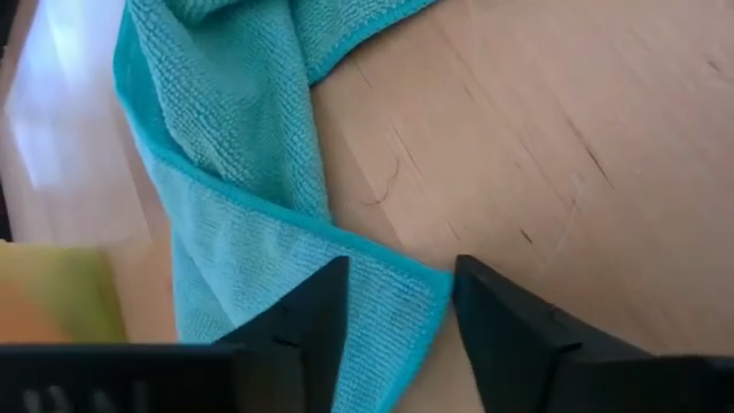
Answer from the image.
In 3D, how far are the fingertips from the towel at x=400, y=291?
0.5 inches in a straight line.
